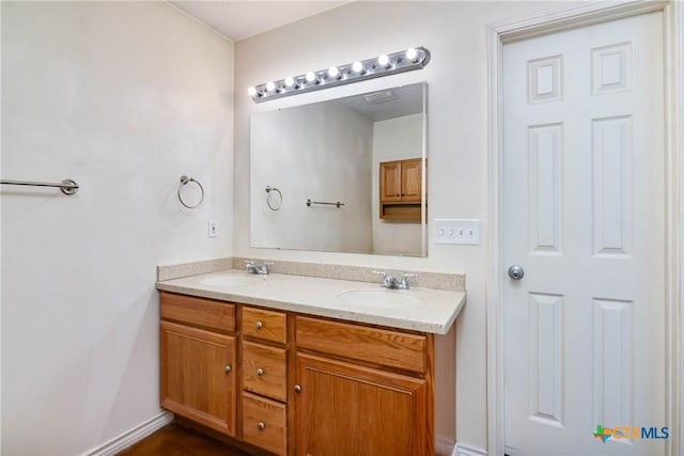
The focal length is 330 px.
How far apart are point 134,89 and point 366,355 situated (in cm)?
170

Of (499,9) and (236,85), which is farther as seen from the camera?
(236,85)

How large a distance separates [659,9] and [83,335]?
2.76 meters

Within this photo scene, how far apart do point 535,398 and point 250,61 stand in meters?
2.50

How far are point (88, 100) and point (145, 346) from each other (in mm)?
1242

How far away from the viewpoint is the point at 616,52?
4.44 ft

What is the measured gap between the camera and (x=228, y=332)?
5.11 feet

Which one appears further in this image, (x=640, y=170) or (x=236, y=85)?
(x=236, y=85)

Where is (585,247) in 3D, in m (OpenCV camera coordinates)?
(1.04, 0.08, 1.41)

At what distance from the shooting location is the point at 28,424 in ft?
4.32

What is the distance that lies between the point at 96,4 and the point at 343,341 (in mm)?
1867

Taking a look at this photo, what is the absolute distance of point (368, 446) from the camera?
4.01ft

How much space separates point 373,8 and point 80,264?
193 centimetres

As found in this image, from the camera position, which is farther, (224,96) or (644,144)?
(224,96)

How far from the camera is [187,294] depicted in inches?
66.2

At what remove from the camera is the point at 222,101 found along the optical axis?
2178 mm

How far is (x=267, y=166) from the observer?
84.7 inches

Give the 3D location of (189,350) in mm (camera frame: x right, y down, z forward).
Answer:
(-780, 630, 1684)

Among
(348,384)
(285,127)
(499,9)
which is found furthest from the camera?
(285,127)

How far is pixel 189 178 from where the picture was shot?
196 centimetres

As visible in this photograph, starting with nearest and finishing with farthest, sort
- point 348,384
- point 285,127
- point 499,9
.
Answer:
1. point 348,384
2. point 499,9
3. point 285,127

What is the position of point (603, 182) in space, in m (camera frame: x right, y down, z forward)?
(1.09, -0.19, 1.38)

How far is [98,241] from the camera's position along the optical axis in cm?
154
